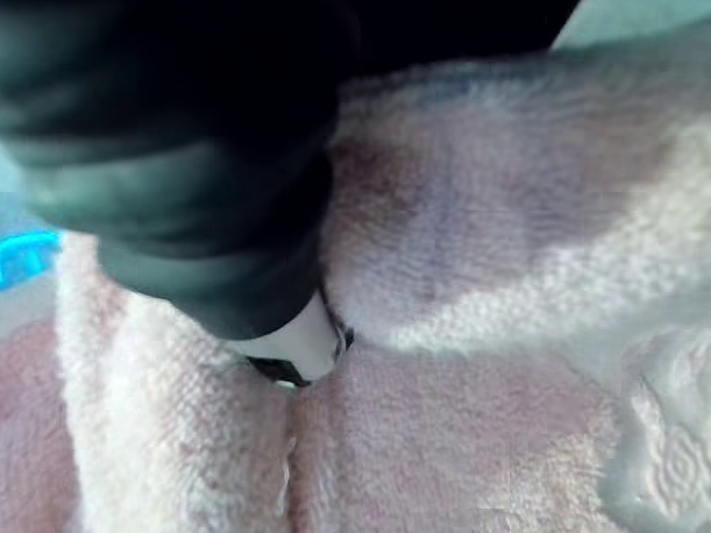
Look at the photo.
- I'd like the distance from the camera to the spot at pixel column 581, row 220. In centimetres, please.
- Approximately 10.1 cm.
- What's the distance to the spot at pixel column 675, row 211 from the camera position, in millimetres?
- Approximately 94 mm.
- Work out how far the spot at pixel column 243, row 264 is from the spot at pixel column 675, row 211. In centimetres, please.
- Approximately 11.1 cm.
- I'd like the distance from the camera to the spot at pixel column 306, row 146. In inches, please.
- Approximately 2.5 in.
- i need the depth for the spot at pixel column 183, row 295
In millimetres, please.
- Approximately 83 mm.
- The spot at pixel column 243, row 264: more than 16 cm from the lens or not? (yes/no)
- No.
